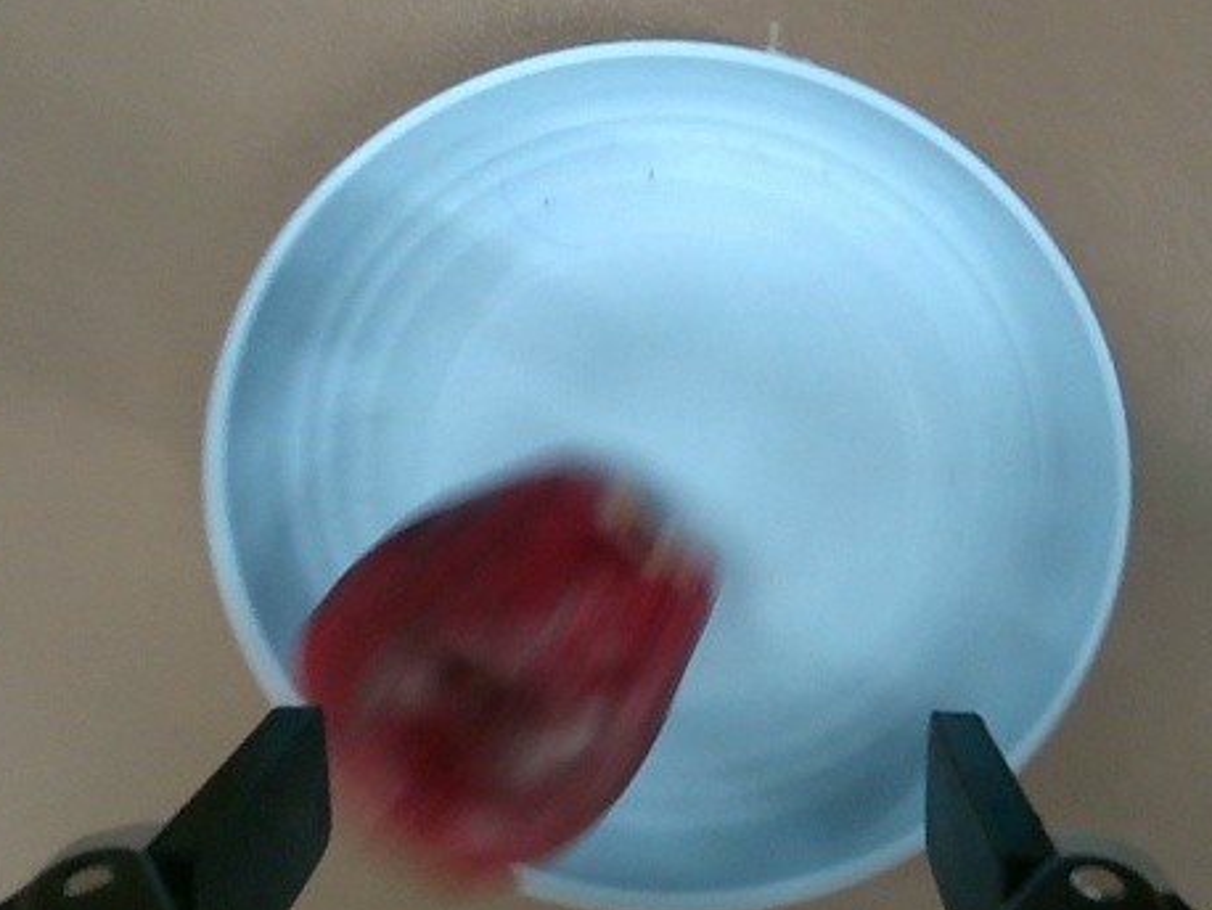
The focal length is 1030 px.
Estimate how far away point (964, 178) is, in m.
0.213
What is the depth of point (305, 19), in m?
0.225
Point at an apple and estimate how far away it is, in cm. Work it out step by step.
Position in the image: (514, 670)
Opposite edges: (364, 805), (656, 513)
Size in pixels = √((656 - 364)² + (805 - 513)²) = 413 px
Physical size ≈ 7.5 cm
Distance from the camera = focal length × physical size / size in pixels = 1030 × 7.5 / 413 = 18.7 cm
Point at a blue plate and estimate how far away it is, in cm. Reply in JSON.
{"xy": [895, 347], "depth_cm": 23.5}
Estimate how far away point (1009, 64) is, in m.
0.224
